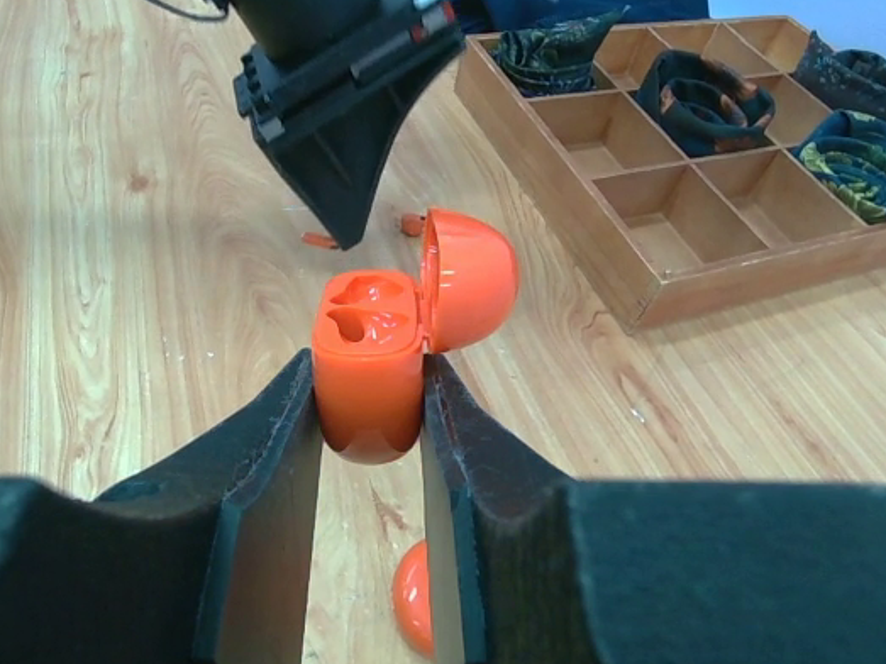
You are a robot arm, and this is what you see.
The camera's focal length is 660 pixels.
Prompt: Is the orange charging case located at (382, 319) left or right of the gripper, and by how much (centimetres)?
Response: Right: 0.3 centimetres.

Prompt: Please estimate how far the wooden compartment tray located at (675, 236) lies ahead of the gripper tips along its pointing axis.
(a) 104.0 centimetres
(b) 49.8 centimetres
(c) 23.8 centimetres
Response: (c)

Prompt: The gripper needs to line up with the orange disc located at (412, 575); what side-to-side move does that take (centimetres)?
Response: Right: 1.1 centimetres.

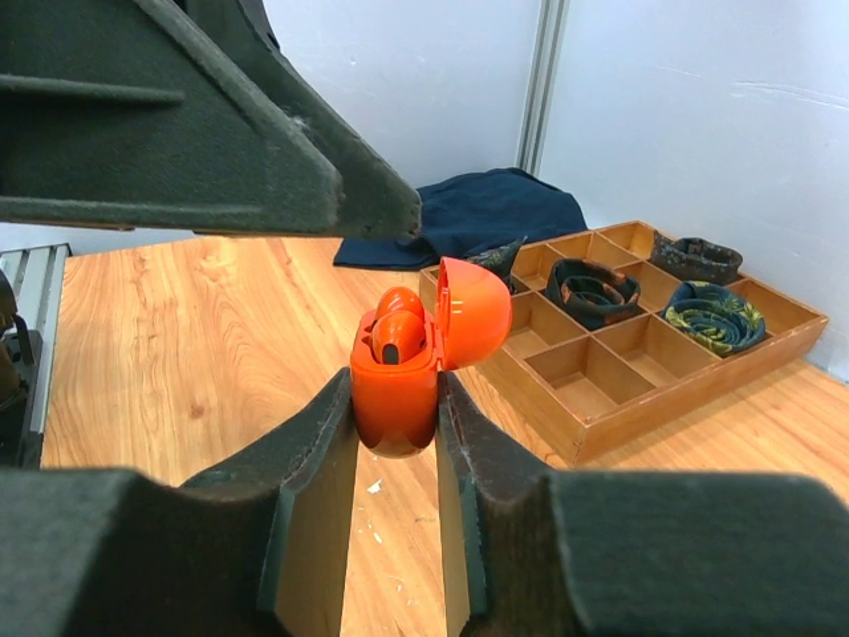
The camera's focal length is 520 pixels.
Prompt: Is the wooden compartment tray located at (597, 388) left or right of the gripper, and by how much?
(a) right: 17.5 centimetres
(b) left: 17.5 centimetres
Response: (a)

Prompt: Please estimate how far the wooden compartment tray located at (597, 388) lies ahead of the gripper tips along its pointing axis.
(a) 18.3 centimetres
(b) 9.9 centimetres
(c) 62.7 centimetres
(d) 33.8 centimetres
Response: (a)

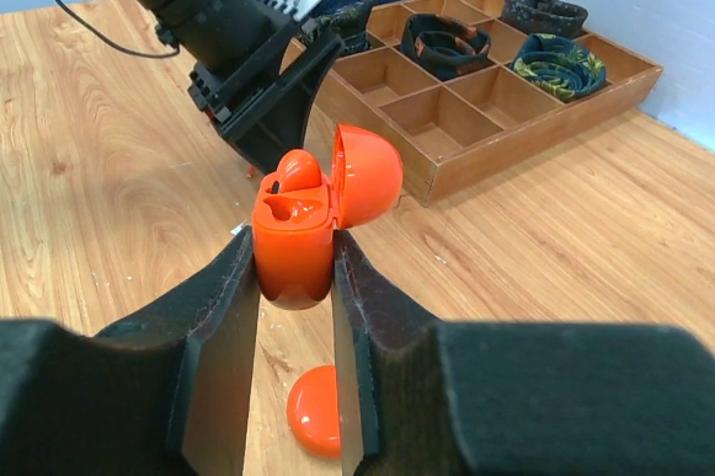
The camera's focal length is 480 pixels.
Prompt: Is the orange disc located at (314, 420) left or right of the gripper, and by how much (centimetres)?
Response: Right: 0.5 centimetres.

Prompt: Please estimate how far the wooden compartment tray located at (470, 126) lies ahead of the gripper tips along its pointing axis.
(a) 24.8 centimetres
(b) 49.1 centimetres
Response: (a)

